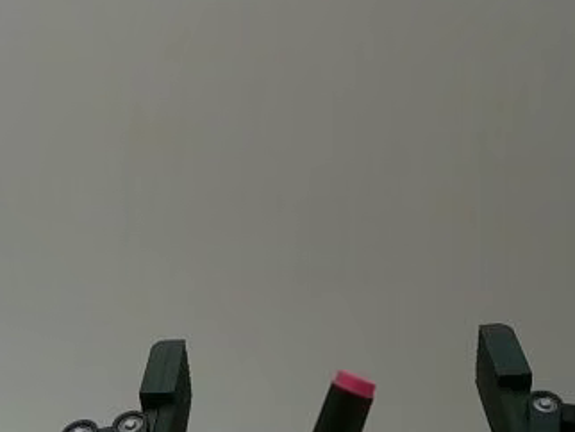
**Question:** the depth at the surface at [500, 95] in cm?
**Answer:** Roughly 28.7cm from the viewpoint.

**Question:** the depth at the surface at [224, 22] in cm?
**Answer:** 33.0cm or so.

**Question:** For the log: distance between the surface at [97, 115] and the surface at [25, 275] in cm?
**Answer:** My estimate is 11.0cm.

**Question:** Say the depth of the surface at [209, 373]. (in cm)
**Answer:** It's roughly 37.8cm from the lens.

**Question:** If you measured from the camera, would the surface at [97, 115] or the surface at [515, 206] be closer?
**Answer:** The surface at [515, 206] is the nearer one.

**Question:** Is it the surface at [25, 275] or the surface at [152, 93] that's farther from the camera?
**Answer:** The surface at [25, 275], by depth.

